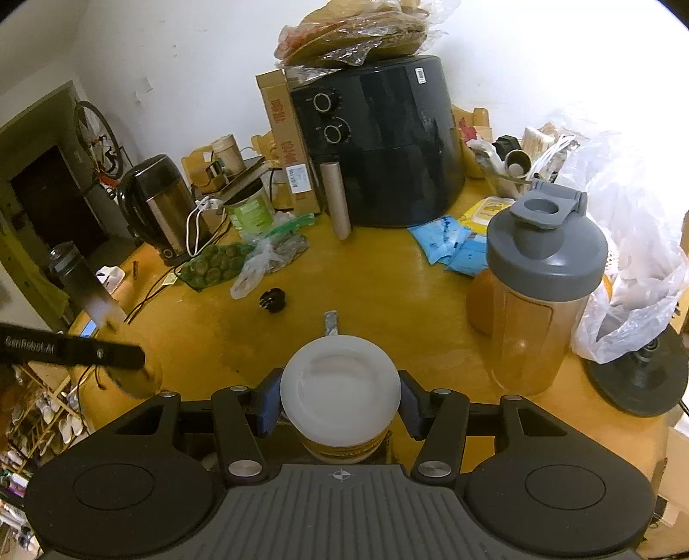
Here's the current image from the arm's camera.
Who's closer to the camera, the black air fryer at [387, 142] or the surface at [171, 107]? Of the black air fryer at [387, 142] and the surface at [171, 107], the shallower in depth is the black air fryer at [387, 142].
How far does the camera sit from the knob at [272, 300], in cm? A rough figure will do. The range from the camera to the knob at [272, 300] is 47 cm.
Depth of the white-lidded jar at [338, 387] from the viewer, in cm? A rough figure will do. Measured from the camera, the white-lidded jar at [338, 387] is 12 cm away.
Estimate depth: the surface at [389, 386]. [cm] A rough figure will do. The surface at [389, 386] sits 12 cm from the camera.
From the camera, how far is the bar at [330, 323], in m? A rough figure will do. The camera is separated from the bar at [330, 323] by 0.42 m.
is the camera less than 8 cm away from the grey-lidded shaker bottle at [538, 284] no
